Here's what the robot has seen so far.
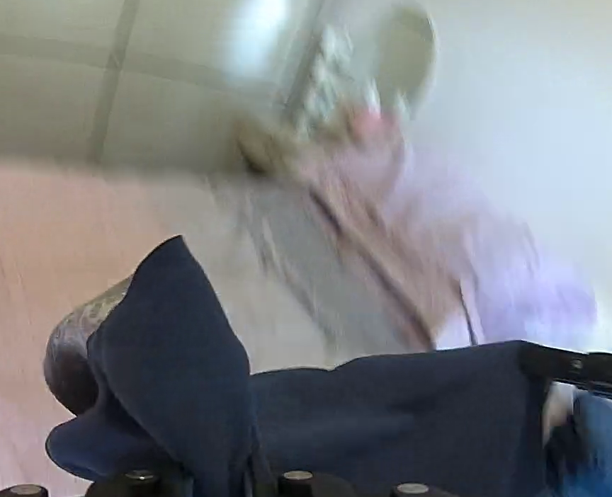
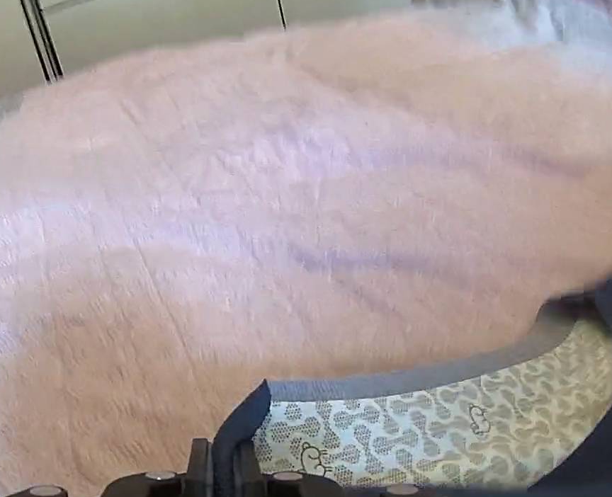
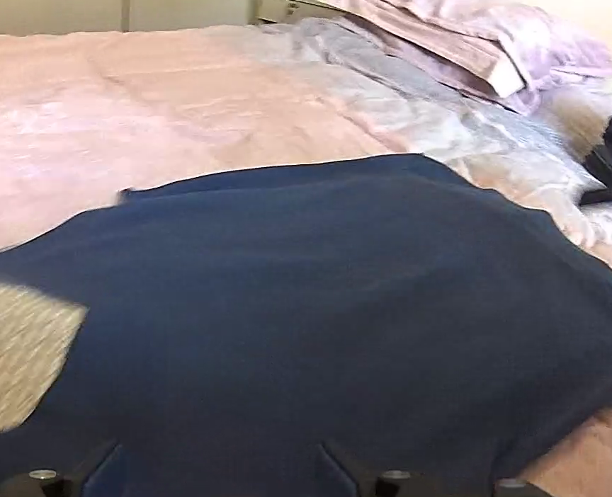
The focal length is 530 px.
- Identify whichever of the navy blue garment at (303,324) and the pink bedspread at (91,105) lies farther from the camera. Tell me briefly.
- The pink bedspread, I'd say.
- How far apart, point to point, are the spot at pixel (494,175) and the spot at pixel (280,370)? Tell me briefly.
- Roughly 0.549 m in a straight line.
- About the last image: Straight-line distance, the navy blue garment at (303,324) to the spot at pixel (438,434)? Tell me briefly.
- About 0.105 m.
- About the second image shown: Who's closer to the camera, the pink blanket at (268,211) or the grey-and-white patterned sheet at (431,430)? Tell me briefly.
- Should be the grey-and-white patterned sheet.
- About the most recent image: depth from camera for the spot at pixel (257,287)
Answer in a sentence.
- That's 0.345 m.
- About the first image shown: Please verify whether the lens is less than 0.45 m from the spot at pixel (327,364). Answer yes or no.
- No
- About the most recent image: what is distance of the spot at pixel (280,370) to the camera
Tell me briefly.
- Roughly 0.283 m from the viewpoint.
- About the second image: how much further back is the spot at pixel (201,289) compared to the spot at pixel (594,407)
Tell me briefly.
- By about 0.098 m.
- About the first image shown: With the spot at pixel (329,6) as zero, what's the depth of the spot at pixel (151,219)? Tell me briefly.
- Looks like -1.014 m.
